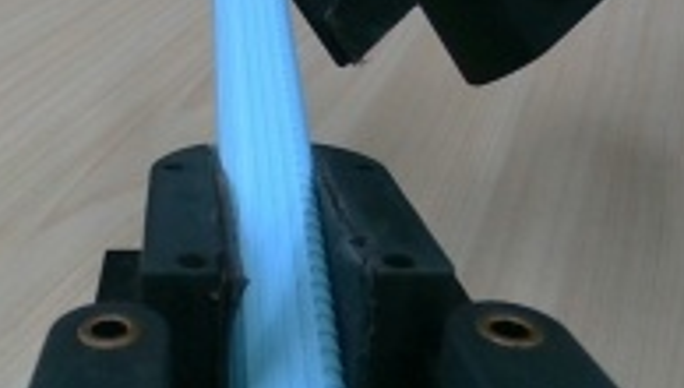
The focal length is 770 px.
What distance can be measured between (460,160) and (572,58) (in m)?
0.102

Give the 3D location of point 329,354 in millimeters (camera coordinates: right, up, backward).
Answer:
(-2, -15, -75)

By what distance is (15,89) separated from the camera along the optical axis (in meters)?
0.304

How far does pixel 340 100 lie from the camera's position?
1.023ft

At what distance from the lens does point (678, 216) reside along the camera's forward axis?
0.265 metres

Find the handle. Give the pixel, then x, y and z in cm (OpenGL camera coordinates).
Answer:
[266, 86], at (-1.0, 1.4, -9.7)

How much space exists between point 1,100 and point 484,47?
0.234 m

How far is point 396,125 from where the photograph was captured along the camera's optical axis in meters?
0.299

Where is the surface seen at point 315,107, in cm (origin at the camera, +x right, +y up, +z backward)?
(-1.1, 3.4, -30.6)

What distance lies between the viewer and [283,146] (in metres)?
0.090

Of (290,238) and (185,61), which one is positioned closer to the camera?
(290,238)

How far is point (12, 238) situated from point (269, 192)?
0.174 meters

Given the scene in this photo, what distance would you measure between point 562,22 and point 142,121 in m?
0.195

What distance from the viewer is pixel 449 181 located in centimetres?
27.2

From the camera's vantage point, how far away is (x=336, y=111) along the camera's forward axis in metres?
0.305

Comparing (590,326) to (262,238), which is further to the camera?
(590,326)

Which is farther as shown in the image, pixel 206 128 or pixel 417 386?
pixel 206 128

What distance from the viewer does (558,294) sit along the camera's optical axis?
9.12 inches
